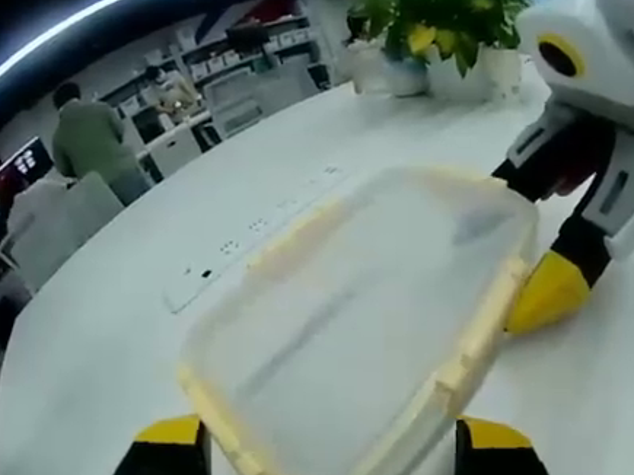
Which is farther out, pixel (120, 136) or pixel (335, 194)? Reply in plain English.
In this photo, of pixel (120, 136) and pixel (335, 194), the more distant one is pixel (120, 136).
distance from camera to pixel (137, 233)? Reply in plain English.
Relative to the camera, pixel (137, 233) sits at a depth of 0.511 m.
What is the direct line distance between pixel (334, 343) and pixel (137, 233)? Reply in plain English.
The 3D distance between pixel (334, 343) and pixel (137, 233) comes to 0.492 m.
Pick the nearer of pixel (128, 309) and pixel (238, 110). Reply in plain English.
Measured from the camera, the closer of pixel (128, 309) and pixel (238, 110) is pixel (128, 309).
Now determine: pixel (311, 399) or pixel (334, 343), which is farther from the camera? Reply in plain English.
Checking pixel (311, 399) against pixel (334, 343), the farther from the camera turns out to be pixel (334, 343).
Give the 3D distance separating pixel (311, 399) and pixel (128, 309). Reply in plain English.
The real-world distance between pixel (311, 399) and pixel (128, 309) is approximately 0.275 m.
